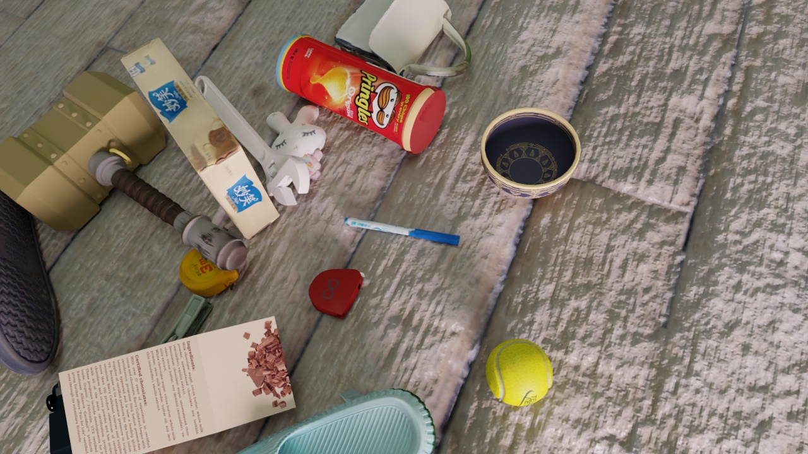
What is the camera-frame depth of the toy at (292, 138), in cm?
75.2
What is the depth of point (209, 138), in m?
0.665
